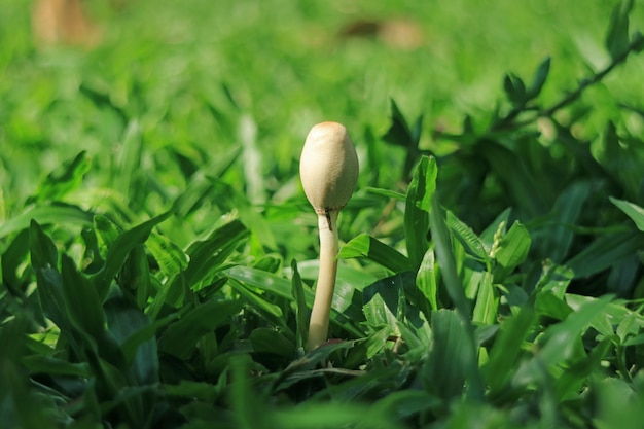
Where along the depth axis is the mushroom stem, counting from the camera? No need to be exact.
I'd estimate 49 cm.
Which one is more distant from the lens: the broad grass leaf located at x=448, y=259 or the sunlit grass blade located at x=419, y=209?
It would be the sunlit grass blade.
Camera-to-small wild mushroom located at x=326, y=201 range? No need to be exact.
Roughly 47 cm.
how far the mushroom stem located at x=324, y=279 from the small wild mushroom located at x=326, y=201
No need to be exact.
That's roughly 3 cm.
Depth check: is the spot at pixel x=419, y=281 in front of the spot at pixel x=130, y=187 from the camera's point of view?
Yes.
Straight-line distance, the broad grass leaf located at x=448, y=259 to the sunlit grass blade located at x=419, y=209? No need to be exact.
Close to 10 cm.
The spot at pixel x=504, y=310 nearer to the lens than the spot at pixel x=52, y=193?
Yes.
